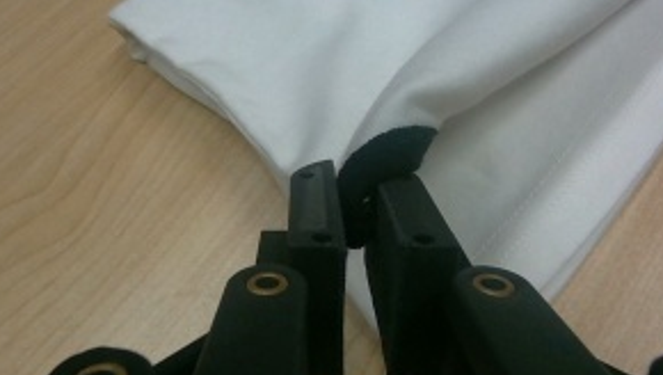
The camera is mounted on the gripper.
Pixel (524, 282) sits 2.9 inches from the camera.
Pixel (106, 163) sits 6.9 inches from the camera.
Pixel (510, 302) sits 2.7 inches from the camera.
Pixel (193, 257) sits 6.0 inches from the camera.
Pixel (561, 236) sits 4.7 inches from the camera.
